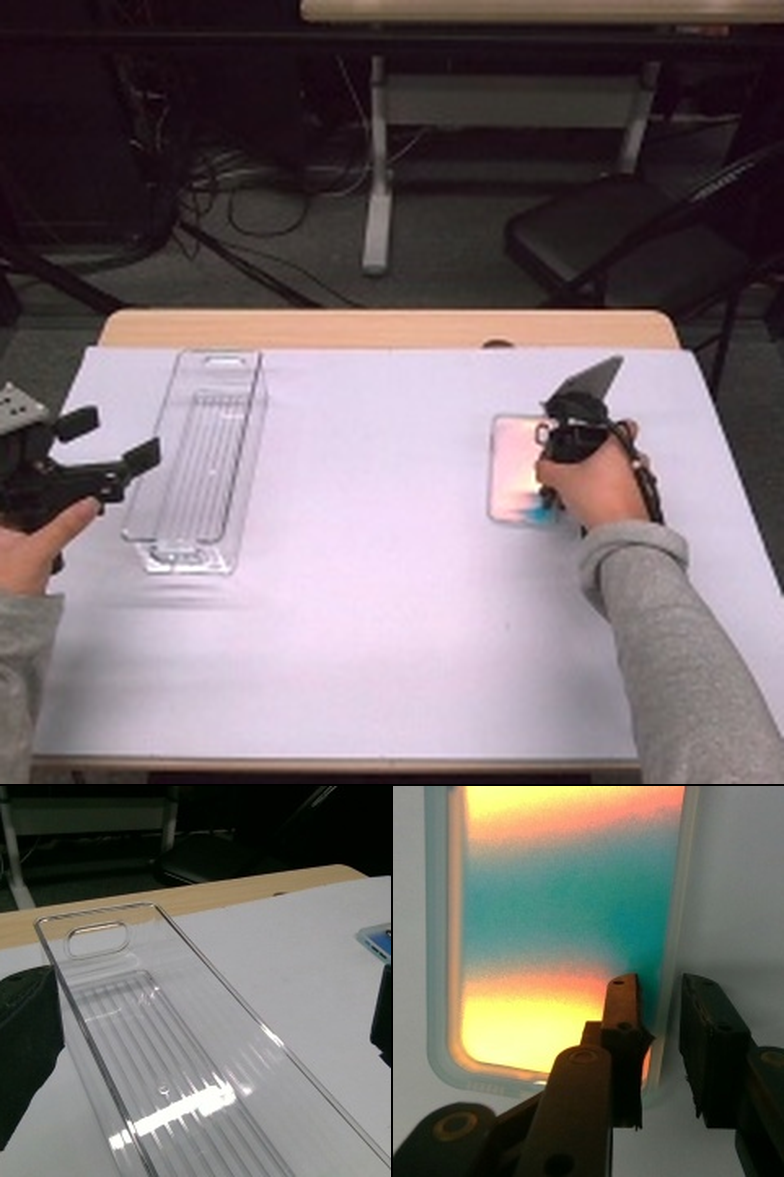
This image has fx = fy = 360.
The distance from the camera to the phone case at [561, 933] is one hundred ten millimetres.
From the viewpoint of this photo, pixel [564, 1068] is sixty-four millimetres away.
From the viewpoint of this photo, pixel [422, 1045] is one hundred thirty millimetres away.
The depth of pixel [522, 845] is one hundred seven millimetres.
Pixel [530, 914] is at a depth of one hundred eleven millimetres.
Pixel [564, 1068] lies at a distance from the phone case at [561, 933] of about fifty-five millimetres.
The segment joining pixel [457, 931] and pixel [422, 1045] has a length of forty-three millimetres.
